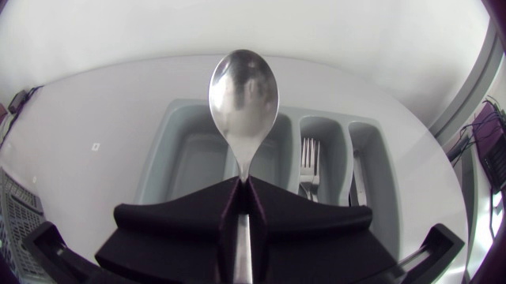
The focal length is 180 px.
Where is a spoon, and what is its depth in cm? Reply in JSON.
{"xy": [243, 87], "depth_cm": 9.4}
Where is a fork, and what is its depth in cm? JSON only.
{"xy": [310, 157], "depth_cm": 21.8}
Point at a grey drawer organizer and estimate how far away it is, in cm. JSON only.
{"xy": [190, 162], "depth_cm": 22.3}
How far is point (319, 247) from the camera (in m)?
0.038
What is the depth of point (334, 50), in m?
0.379
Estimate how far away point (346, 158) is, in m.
0.179
